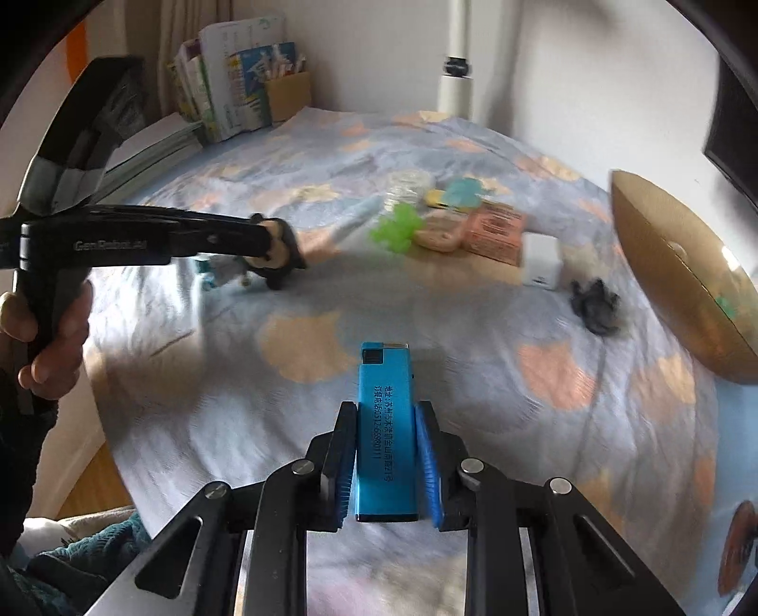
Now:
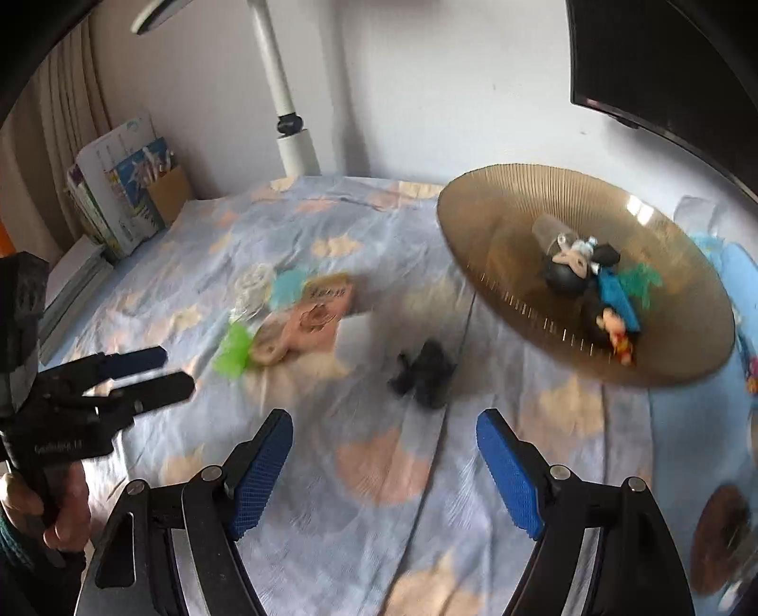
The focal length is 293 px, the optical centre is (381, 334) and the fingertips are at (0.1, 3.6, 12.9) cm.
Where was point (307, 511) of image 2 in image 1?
[485, 404]
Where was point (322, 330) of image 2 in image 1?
[505, 237]
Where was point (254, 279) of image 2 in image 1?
[411, 179]
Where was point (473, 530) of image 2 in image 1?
[624, 449]
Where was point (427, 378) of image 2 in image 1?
[595, 309]
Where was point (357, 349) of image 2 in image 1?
[551, 260]
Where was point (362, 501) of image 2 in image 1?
[541, 402]
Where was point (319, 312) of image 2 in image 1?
[499, 222]
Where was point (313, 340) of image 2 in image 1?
[491, 244]
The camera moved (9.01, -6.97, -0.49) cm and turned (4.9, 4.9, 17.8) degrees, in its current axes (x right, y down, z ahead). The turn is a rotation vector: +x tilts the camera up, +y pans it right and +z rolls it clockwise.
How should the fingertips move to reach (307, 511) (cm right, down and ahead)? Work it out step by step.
In image 1: (485, 404)
Lens distortion: too large to triangulate
Depth ~ 13.9 cm
Right of the camera ~ -4.2 cm
Down from the camera ~ 10.0 cm
Offset = (right, down, depth) - fingertips = (-4.2, 10.0, 13.9) - (0.1, 3.6, 12.9) = (-4.3, 6.4, 1.0) cm
Between the fingers? no
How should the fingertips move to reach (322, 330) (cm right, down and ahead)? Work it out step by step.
In image 1: (505, 237)
Lens distortion: too large to triangulate
Depth ~ 19.8 cm
Right of the camera = (x - centre x) * depth / focal length = (322 - 381) * 19.8 / 293 = -4.0 cm
Down from the camera = (y - centre y) * depth / focal length = (330 - 334) * 19.8 / 293 = -0.3 cm
Offset = (right, down, depth) - fingertips = (-4.0, -0.3, 19.8) - (0.1, 3.6, 12.9) = (-4.1, -3.9, 6.9) cm
Between the fingers? no
